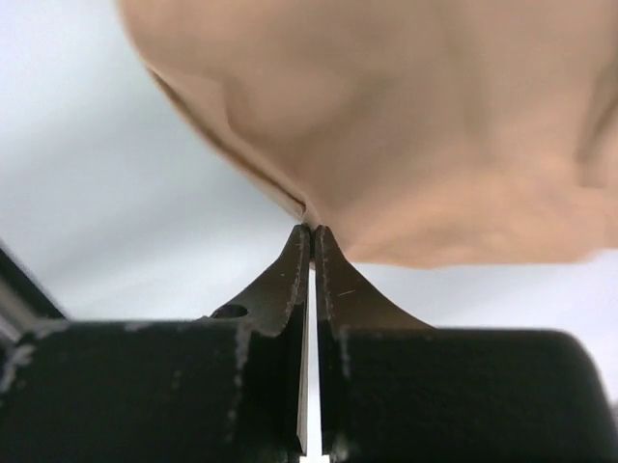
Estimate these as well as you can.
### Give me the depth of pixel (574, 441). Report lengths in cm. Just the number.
2.9

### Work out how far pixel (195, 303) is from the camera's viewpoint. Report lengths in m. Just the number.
0.225

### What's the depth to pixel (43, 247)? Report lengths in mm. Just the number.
198

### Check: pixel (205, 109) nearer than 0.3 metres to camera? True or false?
true

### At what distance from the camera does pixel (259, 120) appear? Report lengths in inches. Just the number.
7.2

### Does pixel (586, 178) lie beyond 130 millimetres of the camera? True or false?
true

